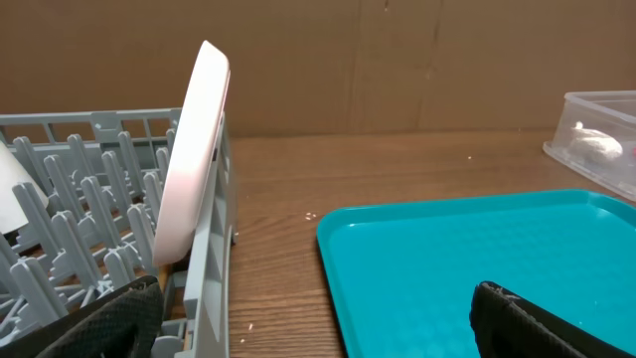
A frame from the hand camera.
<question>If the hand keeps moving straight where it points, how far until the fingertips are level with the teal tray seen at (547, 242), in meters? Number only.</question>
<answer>0.229</answer>
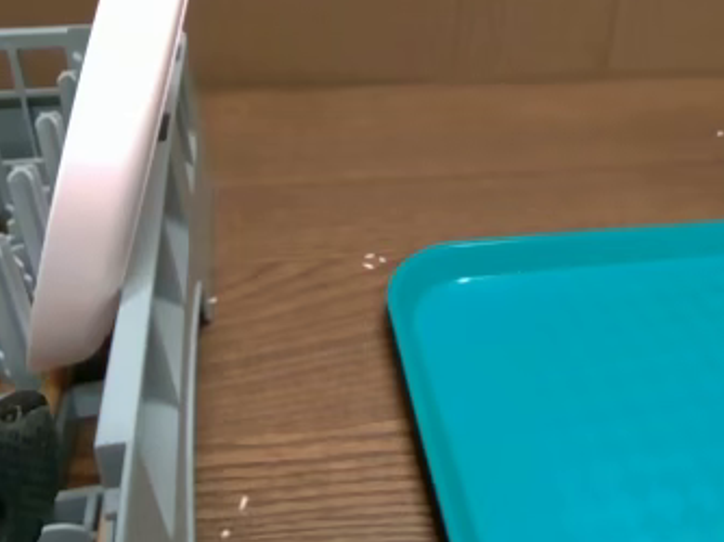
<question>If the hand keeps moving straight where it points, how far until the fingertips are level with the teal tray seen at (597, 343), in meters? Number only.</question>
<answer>0.206</answer>
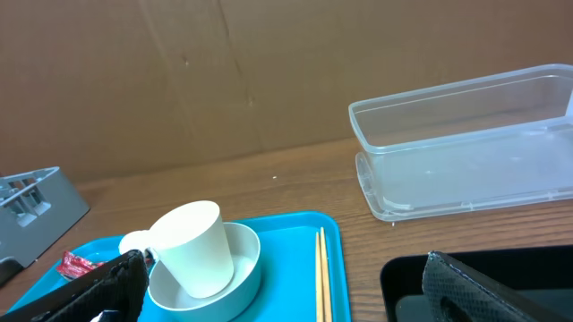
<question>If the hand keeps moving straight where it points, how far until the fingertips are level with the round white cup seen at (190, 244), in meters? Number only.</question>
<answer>0.143</answer>
